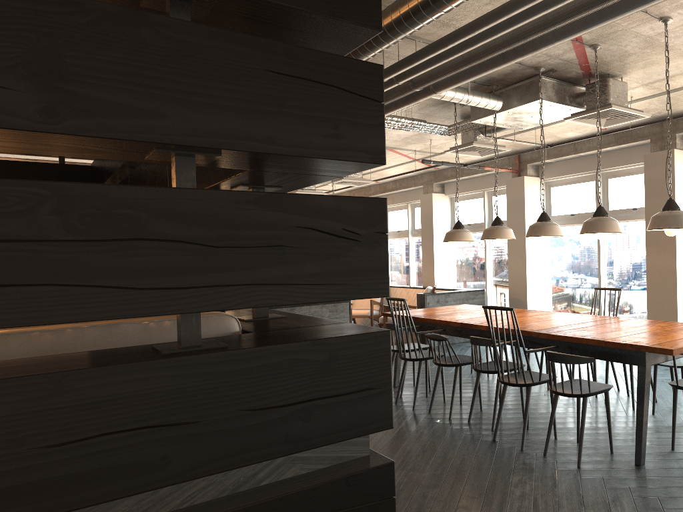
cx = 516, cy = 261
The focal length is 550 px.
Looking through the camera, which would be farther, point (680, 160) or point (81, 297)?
point (680, 160)

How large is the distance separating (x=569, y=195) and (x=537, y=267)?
1305 millimetres

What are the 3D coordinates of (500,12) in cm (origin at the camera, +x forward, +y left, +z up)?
(305, 10, 137)

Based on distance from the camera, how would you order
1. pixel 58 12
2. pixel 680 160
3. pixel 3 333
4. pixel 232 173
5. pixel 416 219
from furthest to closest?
pixel 416 219
pixel 680 160
pixel 232 173
pixel 3 333
pixel 58 12

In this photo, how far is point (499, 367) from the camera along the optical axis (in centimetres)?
461

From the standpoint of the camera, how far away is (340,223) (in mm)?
1524

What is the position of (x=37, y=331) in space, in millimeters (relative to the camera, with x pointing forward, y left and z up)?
(1402, 1213, -177)

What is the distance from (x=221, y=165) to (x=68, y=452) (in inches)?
30.9

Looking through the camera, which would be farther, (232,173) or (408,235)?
(408,235)

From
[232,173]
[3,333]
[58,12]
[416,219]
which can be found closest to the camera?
[58,12]

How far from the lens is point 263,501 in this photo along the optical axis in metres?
1.39

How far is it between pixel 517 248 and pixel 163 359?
26.3ft

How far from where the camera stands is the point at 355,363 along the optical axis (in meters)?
1.55

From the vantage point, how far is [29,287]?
3.60ft

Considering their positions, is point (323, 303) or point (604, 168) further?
point (604, 168)

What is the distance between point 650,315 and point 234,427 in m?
6.45

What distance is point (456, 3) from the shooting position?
3.03 m

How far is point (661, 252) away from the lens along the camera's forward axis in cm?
716

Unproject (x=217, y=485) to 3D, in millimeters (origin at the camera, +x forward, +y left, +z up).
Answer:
(1363, 736, -549)

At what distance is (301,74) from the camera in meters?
1.45

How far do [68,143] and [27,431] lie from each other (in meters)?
0.60

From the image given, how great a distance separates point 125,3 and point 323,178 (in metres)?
0.68

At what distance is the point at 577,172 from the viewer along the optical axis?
868 centimetres
